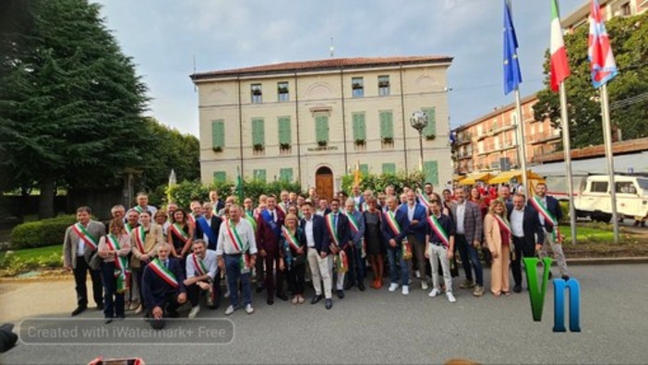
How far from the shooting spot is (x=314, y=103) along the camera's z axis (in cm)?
2828

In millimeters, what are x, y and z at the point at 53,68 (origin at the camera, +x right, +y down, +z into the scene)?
(-13990, -5863, 17250)

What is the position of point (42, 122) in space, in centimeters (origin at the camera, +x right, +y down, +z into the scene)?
(-1430, -305, 1700)

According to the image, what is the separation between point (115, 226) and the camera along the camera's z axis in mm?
5961

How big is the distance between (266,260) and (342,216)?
5.64 ft

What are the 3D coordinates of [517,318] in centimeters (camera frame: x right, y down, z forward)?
(297, 208, 513)

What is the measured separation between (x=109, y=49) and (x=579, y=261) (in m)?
25.4

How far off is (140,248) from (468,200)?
6.46 meters

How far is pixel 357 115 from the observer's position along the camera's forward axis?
2809 cm

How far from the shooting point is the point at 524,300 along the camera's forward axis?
5844 mm

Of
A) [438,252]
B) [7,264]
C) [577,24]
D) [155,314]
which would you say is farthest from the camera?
[577,24]

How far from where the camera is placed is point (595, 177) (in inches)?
619

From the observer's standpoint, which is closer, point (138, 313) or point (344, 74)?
point (138, 313)

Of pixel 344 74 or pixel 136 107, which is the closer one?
pixel 136 107

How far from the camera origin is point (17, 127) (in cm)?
1627

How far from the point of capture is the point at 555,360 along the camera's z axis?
391 cm

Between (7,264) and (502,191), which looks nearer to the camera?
(502,191)

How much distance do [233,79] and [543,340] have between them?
93.3 feet

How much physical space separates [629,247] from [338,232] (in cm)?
803

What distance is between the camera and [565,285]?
11.3ft

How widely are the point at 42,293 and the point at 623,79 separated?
128ft

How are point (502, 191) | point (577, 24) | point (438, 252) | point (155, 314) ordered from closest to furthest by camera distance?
point (155, 314), point (438, 252), point (502, 191), point (577, 24)

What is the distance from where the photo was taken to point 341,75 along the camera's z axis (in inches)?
1112
